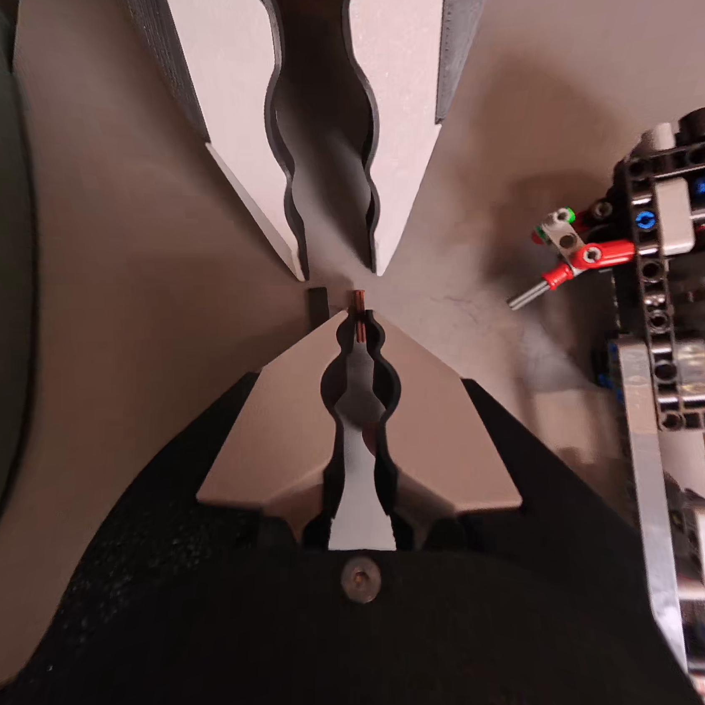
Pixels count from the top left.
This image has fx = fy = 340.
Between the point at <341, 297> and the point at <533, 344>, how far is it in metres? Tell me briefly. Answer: approx 0.092 metres
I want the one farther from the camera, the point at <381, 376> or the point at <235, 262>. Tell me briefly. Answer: I'd go with the point at <235, 262>.
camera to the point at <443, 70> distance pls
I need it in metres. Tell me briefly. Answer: It's 0.095 metres away.
